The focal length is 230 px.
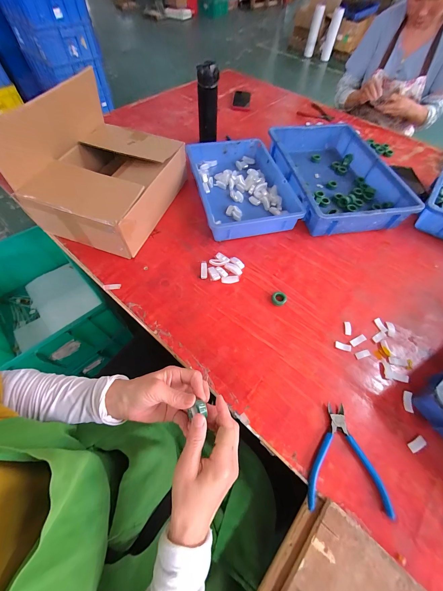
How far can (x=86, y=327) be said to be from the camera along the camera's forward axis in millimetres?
808

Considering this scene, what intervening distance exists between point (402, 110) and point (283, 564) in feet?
4.755

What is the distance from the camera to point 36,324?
96.5cm

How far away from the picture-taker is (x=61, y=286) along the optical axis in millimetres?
1060

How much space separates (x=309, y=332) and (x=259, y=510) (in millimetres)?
336

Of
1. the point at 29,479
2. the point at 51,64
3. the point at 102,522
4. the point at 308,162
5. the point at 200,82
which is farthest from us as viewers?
the point at 51,64

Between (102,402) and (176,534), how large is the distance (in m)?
0.174

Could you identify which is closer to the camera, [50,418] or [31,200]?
[50,418]

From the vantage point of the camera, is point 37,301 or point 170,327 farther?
point 37,301

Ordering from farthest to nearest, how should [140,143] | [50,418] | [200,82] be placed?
[200,82], [140,143], [50,418]

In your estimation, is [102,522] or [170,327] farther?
[170,327]

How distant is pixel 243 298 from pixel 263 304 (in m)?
0.045

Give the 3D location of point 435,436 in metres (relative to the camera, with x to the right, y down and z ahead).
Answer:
(0.358, 0.235, 0.382)

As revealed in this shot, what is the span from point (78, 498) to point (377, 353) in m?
0.519

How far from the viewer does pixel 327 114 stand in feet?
3.187

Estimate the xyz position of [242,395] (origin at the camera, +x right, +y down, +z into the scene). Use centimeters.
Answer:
(3.6, 17.6, 40.2)

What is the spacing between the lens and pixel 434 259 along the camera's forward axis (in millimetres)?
601

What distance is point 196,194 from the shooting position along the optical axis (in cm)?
68.9

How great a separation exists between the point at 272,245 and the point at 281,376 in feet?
1.058

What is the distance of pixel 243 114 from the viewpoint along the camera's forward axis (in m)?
0.950

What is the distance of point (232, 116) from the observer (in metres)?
0.924

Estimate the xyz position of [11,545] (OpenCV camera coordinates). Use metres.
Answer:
(-0.189, 0.226, 0.206)

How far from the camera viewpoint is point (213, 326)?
462 mm
